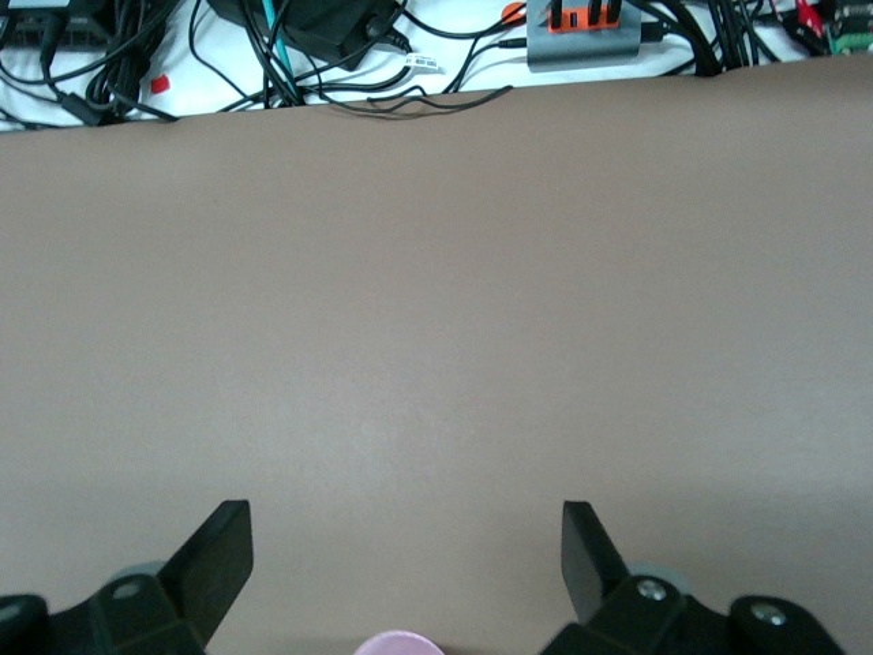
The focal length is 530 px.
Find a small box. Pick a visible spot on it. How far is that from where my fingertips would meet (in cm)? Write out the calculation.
Where the fingertips would meet: pixel (407, 533), depth ≈ 16.4 cm
Small box: pixel (580, 33), depth ≈ 43.8 cm
Forward = object depth − fingertip depth = 43.8 − 16.4 = 27.4 cm
Right of the fingertips ≈ 12.7 cm
Down from the fingertips ≈ -31.3 cm
Distance = √(forward² + right² + down²) = √(27.4² + 12.7² + (-31.3)²) = 43.5 cm
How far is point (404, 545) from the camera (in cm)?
38.0
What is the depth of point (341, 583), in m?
0.38
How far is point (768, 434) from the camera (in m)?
0.36
